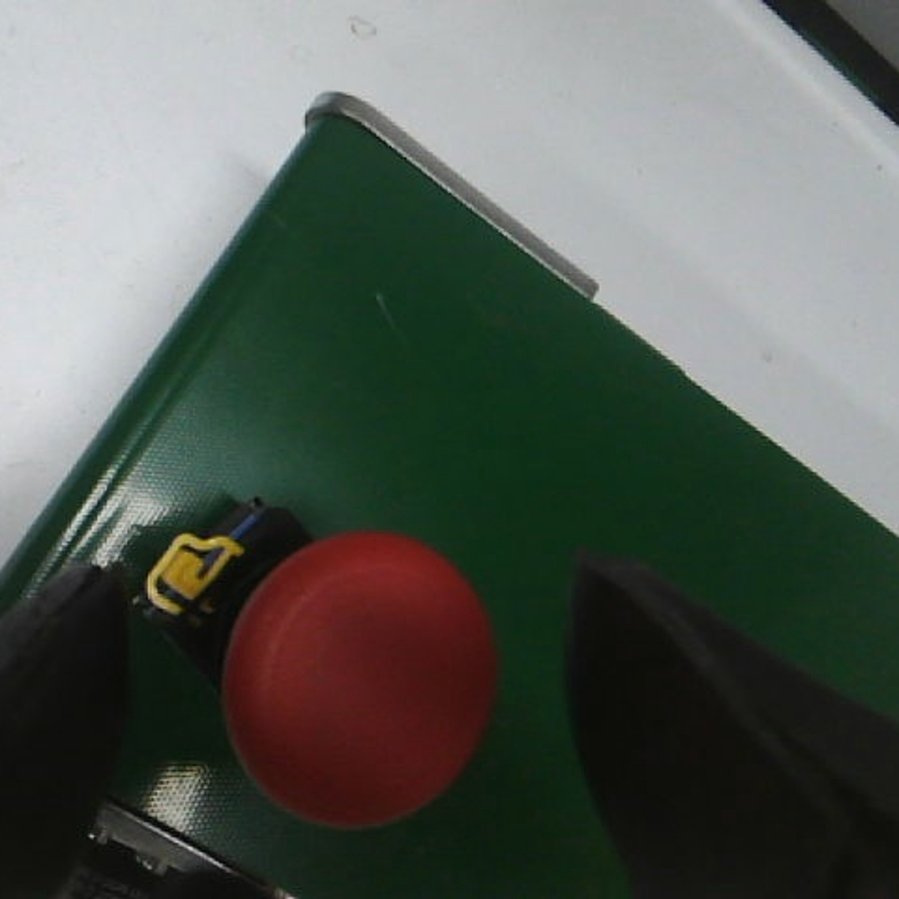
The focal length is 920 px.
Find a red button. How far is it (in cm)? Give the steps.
Pixel: (360, 663)
Edge pixels: (258, 782), (462, 578)
Apparent size = √((462 − 258)² + (782 − 578)²) = 288 px
Physical size ≈ 4.0 cm
Distance from the camera = focal length × physical size ÷ apparent size = 920 × 4.0 ÷ 288 = 12.8 cm
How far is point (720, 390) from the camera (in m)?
0.322
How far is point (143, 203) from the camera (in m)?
0.266
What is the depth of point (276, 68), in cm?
28.4
